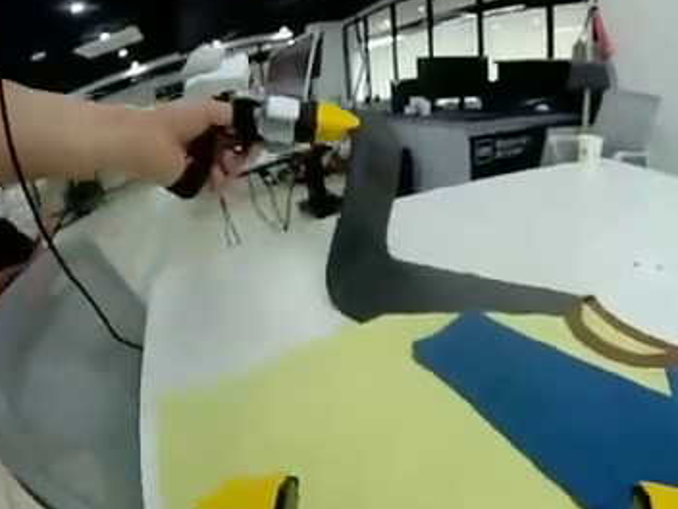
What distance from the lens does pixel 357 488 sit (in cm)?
23.8

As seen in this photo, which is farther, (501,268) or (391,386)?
(501,268)

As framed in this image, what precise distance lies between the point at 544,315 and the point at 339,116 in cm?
28.7

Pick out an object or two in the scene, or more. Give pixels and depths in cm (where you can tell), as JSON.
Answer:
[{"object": "blue sleeve", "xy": [588, 405], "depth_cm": 24.5}, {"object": "grey padded seat", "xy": [49, 376]}, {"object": "brown collar", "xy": [617, 328], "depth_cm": 31.5}]

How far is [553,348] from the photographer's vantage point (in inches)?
12.38

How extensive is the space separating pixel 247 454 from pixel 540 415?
22.6 cm

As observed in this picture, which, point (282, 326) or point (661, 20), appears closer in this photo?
point (282, 326)

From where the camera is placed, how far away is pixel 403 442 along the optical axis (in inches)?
10.48

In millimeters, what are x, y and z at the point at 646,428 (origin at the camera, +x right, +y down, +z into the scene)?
(209, 122, 206)

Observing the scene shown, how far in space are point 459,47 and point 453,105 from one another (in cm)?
220.6

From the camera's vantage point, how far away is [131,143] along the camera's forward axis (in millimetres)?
322

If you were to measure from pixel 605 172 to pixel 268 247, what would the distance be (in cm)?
80.4

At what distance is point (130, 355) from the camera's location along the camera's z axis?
0.45 meters

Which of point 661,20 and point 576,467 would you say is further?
point 661,20

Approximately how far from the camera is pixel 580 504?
178 millimetres

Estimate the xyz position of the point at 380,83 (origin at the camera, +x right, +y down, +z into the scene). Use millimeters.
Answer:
(513, -2688, 6048)

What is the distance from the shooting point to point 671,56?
1.63 m

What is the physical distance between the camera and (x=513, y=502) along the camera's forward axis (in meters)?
0.20
